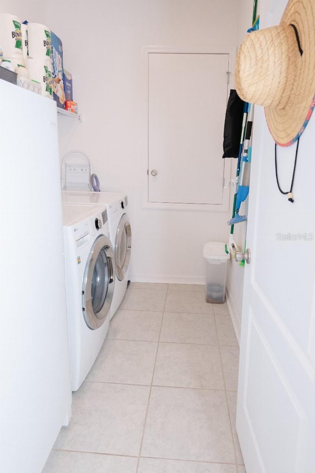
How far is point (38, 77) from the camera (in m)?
2.27
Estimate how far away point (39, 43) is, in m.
2.27
